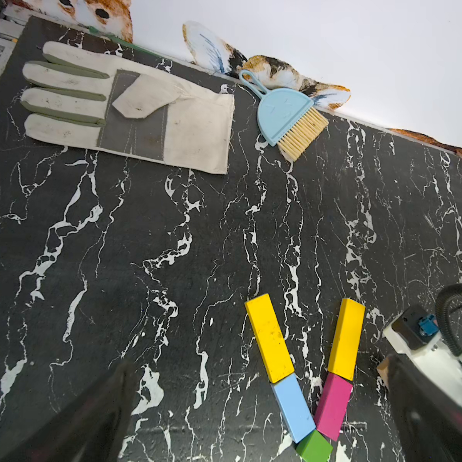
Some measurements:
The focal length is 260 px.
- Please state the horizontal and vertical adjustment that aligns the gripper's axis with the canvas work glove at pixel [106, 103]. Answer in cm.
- Left: 20.1 centimeters / up: 6.9 centimeters.
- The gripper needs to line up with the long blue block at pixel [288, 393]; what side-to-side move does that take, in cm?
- Right: 2.8 centimeters.
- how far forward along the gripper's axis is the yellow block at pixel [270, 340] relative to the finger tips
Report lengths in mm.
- Approximately 150 millimeters.
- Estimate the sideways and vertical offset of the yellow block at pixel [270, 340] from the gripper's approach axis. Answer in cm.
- Right: 0.8 centimeters / down: 16.2 centimeters.
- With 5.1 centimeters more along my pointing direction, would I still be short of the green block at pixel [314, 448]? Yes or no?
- Yes.
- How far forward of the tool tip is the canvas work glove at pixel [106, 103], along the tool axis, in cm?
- Approximately 29.9 centimeters.
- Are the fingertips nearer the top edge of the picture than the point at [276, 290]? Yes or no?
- No.
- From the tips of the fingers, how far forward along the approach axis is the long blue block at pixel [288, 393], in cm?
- Approximately 11.7 centimeters.
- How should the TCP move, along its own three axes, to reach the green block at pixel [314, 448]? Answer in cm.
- Right: 5.5 centimeters / down: 24.4 centimeters / forward: 8.7 centimeters.
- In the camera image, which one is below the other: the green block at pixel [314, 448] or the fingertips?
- The green block at pixel [314, 448].
